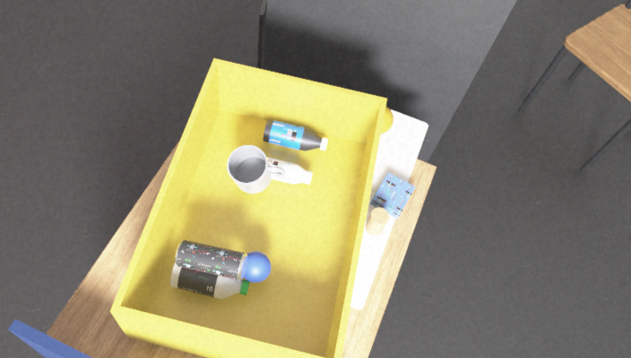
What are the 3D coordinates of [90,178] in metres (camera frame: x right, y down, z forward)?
(-0.901, -0.004, 2.159)

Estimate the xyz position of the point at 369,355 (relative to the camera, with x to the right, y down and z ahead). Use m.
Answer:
(0.191, 0.623, 1.940)

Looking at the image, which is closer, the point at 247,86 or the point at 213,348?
the point at 213,348

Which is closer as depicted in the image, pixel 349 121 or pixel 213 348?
pixel 213 348

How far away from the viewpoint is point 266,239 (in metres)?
1.202

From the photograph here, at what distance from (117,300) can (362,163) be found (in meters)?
0.648

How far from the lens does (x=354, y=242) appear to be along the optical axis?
3.454ft

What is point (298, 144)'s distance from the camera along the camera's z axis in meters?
1.295

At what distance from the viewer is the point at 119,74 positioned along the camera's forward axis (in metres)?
2.443

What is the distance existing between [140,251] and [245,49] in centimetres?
179.3

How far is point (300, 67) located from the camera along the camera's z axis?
1724mm

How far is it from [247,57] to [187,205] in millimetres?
1501

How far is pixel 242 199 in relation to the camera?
1.244 meters

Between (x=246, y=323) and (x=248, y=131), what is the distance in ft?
1.559

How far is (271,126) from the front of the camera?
129.1 centimetres

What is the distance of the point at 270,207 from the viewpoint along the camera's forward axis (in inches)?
48.90

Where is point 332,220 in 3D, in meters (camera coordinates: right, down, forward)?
(0.039, 0.094, 1.245)

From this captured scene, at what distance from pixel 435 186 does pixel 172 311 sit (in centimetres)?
149.5

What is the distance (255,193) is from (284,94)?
0.238 metres

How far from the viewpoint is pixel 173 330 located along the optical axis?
93.6 cm
